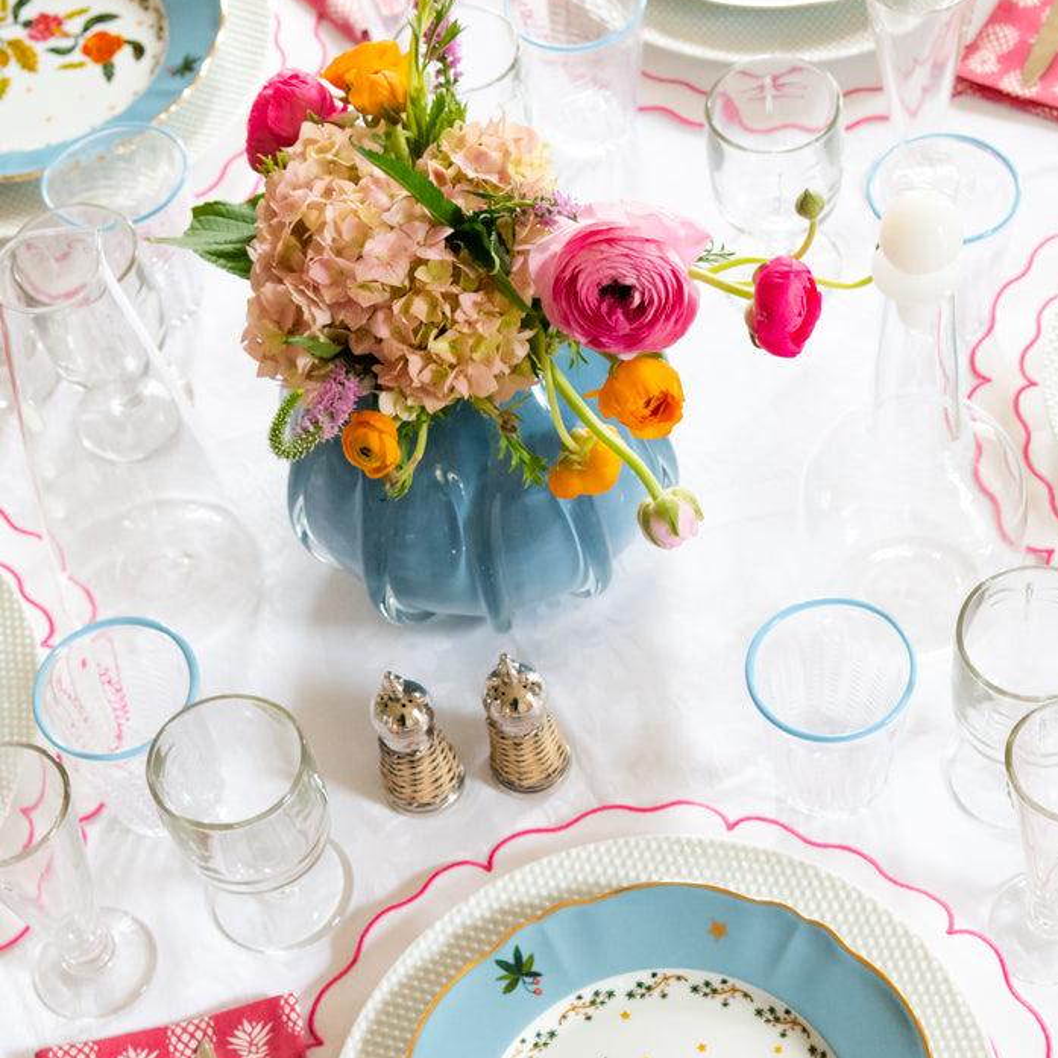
measured depth of the flower arrangement near (465, 272) (centimetres) = 105.9
